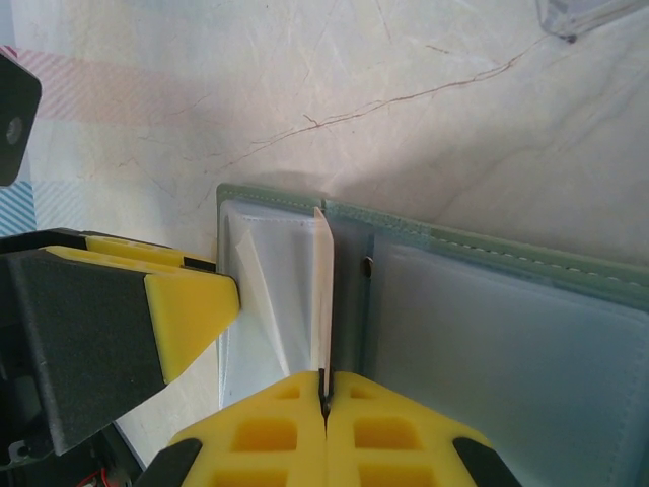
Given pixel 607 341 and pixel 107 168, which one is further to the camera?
pixel 107 168

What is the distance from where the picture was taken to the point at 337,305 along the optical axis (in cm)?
13.1

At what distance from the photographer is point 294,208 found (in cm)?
14.1

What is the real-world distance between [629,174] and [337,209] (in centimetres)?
7.5

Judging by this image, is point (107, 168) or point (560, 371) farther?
point (107, 168)

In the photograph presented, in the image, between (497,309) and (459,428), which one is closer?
(459,428)

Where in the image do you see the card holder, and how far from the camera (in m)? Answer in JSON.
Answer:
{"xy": [507, 335], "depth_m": 0.090}

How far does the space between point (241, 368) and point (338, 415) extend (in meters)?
0.108

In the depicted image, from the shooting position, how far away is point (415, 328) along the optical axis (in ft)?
0.358

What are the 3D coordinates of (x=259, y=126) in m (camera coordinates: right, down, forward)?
(-0.023, -0.045, 0.151)

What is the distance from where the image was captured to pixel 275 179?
0.148m

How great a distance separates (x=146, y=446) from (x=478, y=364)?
0.297 metres

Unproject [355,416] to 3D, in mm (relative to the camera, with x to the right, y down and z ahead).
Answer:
(6, 30, 70)

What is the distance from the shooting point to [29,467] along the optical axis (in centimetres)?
32.7

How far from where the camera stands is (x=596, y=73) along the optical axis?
0.074 metres

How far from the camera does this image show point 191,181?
0.643ft

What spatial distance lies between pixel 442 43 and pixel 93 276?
0.112 metres

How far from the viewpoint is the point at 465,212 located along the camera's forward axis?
96 mm
